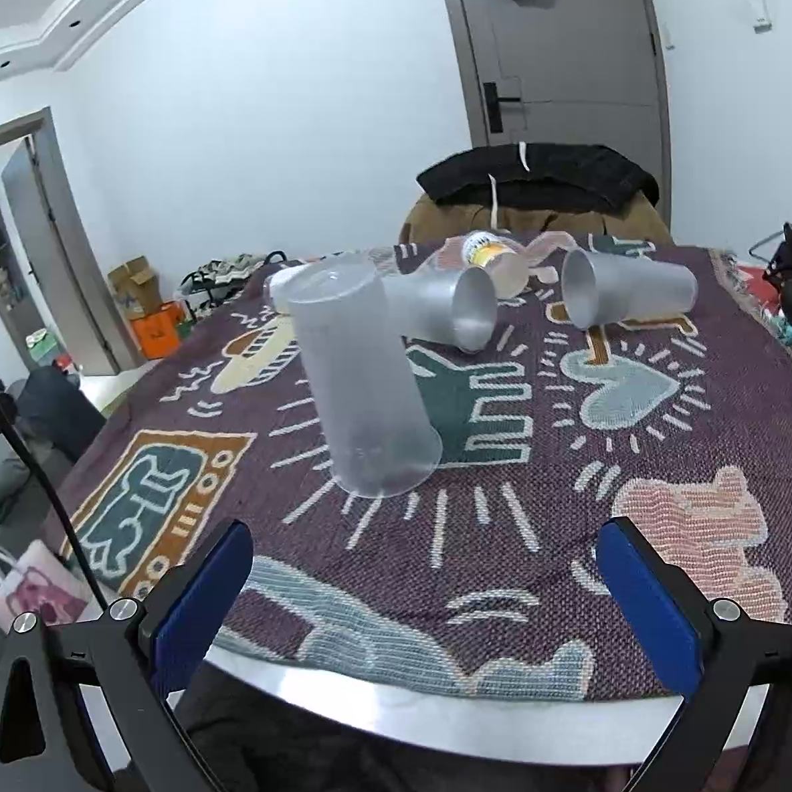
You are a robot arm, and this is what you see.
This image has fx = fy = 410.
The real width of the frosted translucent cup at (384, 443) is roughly 6 centimeters.
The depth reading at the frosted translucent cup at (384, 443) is 27 centimeters.
